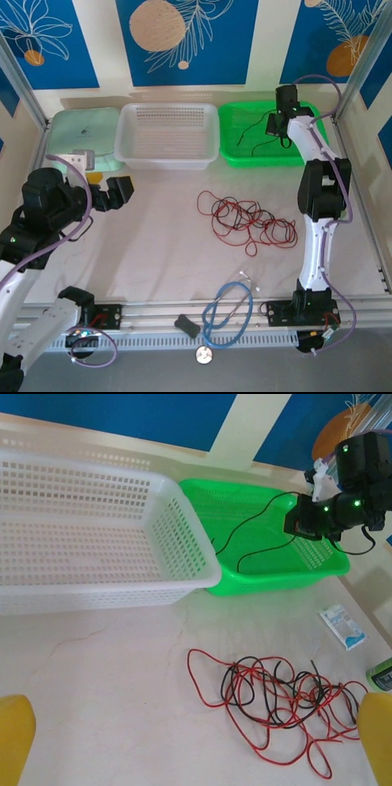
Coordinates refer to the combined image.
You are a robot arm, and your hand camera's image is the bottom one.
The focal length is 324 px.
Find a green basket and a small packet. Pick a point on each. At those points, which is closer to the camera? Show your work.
Green basket: pixel (280, 579), depth ≈ 57.0 cm
Small packet: pixel (344, 625), depth ≈ 70.5 cm
Compare the depths: 57.0 < 70.5
Closer to the camera: green basket
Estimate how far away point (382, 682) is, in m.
0.612
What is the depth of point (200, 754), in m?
0.419
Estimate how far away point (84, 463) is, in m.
0.525
